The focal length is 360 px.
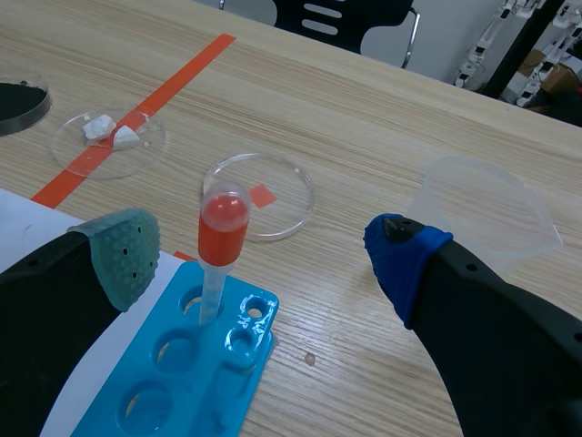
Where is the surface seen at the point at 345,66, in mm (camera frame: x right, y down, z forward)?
(62, -194, 457)

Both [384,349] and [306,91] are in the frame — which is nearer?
[384,349]

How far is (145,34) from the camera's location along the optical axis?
0.423 m

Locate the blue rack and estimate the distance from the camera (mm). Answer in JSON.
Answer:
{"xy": [183, 365], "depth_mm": 142}

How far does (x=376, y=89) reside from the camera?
0.435 meters

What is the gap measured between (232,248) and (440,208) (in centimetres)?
17.5

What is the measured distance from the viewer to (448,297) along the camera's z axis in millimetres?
90

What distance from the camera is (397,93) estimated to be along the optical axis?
1.438 ft

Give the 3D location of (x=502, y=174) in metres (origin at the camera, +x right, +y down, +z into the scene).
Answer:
(0.130, -0.027, 0.223)

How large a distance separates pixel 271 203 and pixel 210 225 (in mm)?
207

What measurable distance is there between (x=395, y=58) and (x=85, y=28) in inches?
53.34

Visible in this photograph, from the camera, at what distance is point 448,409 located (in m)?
0.217

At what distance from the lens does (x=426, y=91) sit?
1.489 ft

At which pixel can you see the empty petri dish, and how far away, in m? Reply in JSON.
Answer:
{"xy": [259, 195], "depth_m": 0.296}

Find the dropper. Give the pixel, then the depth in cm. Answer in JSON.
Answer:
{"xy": [220, 232], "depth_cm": 8.7}

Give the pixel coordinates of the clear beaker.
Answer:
[486, 205]

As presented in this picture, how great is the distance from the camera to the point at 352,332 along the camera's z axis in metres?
0.237

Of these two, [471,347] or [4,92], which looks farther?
[4,92]

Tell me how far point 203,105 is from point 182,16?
0.193m

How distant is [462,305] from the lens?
3.38 inches

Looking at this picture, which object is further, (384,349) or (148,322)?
(384,349)
